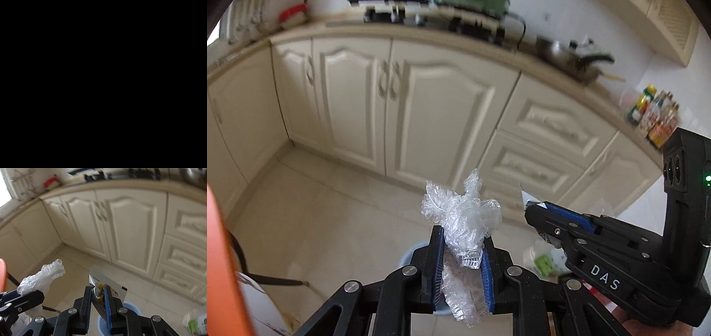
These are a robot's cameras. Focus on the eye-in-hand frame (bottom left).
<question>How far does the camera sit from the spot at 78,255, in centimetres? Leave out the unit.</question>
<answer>127</answer>
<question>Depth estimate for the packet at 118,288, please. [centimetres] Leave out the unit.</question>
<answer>13</answer>
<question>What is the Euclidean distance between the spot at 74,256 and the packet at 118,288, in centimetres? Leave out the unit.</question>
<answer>119</answer>
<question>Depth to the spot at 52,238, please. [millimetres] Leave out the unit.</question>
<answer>1265</answer>
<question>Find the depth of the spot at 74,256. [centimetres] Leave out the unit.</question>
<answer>127</answer>
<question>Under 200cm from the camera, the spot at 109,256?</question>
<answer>Yep.</answer>
